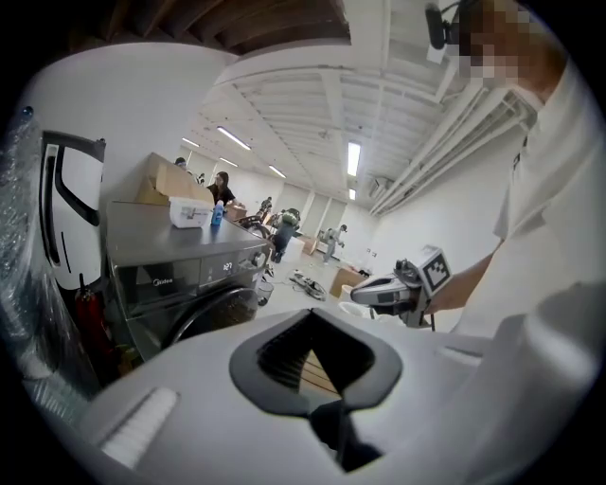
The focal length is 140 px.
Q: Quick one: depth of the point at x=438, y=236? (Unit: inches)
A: Estimated at 52.2 in.
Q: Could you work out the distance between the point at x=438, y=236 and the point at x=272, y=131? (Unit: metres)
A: 3.650 m
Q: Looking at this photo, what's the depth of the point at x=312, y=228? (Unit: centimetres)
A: Close to 495.1 cm.
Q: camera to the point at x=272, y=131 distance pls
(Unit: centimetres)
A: 272.7 cm from the camera.
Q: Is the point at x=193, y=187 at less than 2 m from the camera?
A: Yep.
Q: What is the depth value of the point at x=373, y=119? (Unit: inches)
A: It's roughly 58.2 in from the lens.
